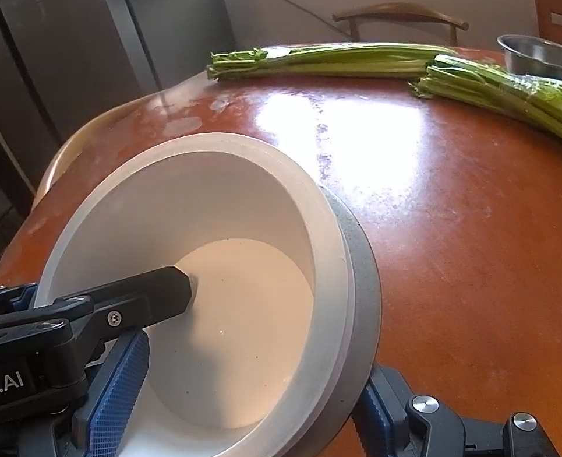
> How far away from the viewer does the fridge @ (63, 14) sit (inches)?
28 inches
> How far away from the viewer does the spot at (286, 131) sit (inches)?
16 inches
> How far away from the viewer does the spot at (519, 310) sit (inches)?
8 inches
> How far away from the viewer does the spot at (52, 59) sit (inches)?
33 inches
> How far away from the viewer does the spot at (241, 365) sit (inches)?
5 inches
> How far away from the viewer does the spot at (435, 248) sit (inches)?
10 inches
